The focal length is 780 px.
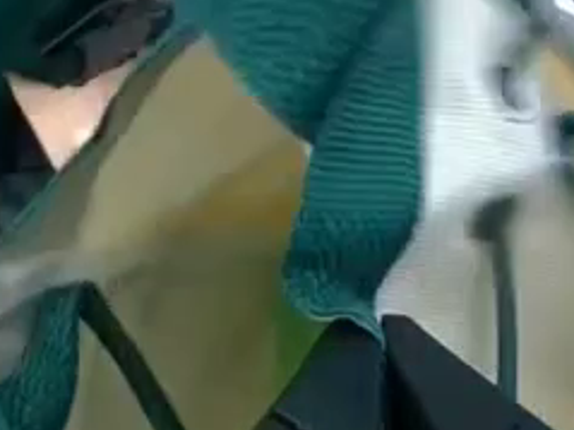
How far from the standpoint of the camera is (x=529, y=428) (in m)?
0.07

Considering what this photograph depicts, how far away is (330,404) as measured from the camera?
7.7 centimetres

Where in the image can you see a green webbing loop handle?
(323, 126)

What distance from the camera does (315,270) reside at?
110mm

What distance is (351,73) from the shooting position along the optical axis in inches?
4.53

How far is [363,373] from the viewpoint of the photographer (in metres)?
0.08

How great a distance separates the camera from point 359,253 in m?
0.11

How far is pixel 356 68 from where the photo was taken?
0.377 feet

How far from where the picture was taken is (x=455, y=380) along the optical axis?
8.2 cm
